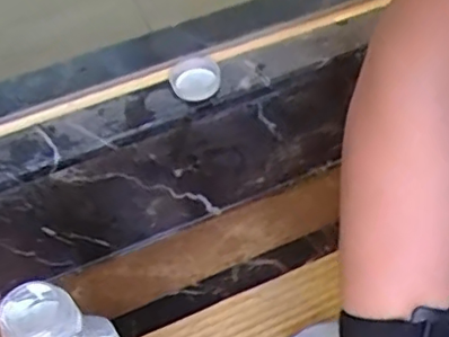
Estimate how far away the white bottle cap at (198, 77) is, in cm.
53.7
